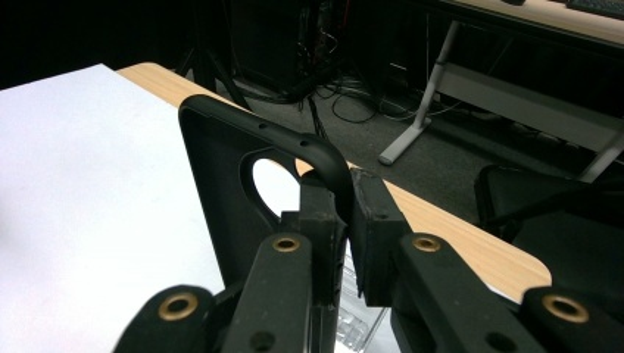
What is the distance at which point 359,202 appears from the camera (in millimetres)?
87

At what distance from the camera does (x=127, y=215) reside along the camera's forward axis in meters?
0.356

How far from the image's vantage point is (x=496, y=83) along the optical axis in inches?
54.30

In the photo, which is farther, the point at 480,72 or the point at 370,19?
the point at 370,19

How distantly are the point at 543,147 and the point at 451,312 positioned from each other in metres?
2.082

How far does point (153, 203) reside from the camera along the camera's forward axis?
0.372 metres

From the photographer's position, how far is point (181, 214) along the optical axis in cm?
36.4

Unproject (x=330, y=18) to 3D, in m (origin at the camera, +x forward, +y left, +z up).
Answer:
(1.861, -0.111, 0.921)

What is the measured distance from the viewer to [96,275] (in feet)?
0.986

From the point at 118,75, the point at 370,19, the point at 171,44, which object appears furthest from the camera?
the point at 370,19

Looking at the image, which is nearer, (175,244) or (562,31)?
(175,244)

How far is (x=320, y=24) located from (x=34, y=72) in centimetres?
133.2

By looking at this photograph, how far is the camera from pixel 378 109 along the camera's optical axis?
1.839 metres

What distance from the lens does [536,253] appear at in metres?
0.628

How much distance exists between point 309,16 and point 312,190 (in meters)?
1.771

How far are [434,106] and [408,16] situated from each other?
502 millimetres

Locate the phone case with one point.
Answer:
(227, 183)

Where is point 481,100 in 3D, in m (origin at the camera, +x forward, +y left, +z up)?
(1.452, -0.778, 0.343)
